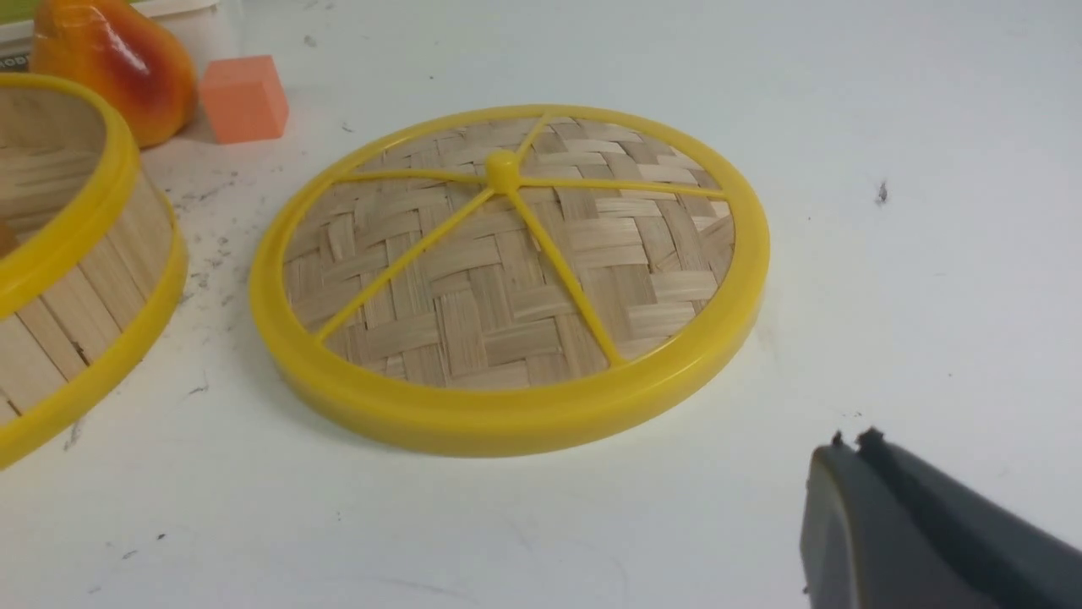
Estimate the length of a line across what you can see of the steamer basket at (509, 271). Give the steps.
Real span ≈ 21.1 cm
Edges: (255, 317), (767, 244)
Apparent span = √((767 - 255)² + (317 - 244)²) = 517 px
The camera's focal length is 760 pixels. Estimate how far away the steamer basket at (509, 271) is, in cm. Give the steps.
Depth = focal length · real span / apparent span = 760 · 21.1 / 517 = 31.0 cm
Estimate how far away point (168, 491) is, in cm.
27.4
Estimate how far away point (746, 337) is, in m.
0.302
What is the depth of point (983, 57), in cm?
45.1
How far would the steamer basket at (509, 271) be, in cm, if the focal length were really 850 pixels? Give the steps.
Depth = focal length · real span / apparent span = 850 · 21.1 / 517 = 34.7 cm
